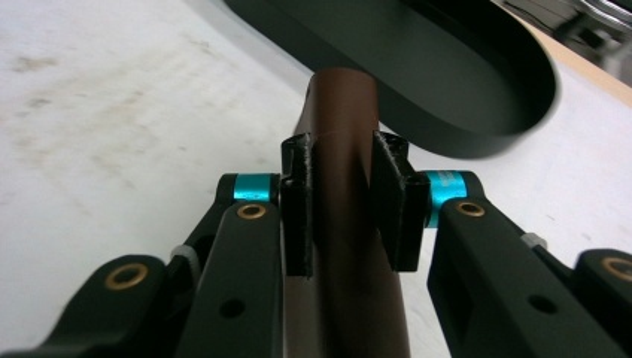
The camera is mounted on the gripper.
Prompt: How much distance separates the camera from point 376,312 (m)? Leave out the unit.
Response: 0.087

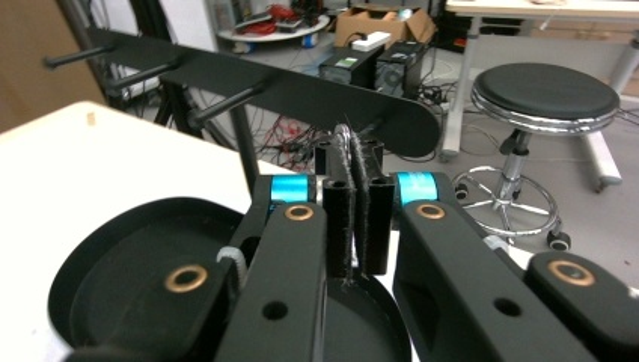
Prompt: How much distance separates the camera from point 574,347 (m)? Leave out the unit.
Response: 0.044

